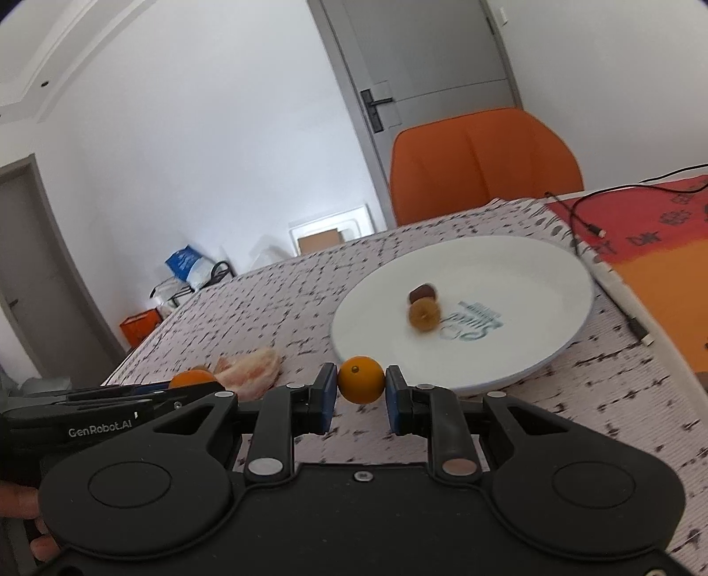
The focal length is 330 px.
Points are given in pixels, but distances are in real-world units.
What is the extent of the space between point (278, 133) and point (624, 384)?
1.802 meters

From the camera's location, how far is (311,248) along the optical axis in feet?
5.981

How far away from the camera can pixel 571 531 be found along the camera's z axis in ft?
0.110

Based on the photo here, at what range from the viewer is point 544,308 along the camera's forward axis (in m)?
0.230

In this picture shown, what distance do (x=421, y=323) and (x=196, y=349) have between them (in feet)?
0.961

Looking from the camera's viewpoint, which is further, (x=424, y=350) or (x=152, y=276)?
(x=152, y=276)

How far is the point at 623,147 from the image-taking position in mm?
704

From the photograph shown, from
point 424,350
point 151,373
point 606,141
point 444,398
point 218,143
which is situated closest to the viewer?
point 444,398

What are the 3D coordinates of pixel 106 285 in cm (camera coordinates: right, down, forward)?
(-215.4, -6.7, 216.0)

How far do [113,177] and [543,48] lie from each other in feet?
8.616

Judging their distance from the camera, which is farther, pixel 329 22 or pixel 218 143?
pixel 218 143

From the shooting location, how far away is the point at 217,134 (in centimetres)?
159.8

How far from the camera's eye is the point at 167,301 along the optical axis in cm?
193.3

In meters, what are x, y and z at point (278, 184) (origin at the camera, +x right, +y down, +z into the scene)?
(-0.468, -0.599, 1.722)

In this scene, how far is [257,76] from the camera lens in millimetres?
1432

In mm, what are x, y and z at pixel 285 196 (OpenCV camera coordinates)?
(-433, -536, 1752)

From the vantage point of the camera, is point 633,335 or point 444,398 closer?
point 444,398

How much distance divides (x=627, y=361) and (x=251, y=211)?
6.277 ft

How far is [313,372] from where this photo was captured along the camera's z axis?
0.279m

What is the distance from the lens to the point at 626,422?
0.131 m

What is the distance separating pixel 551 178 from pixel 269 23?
1.625m

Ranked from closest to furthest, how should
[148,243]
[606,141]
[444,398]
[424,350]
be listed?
1. [444,398]
2. [424,350]
3. [606,141]
4. [148,243]

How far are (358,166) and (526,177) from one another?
1099mm
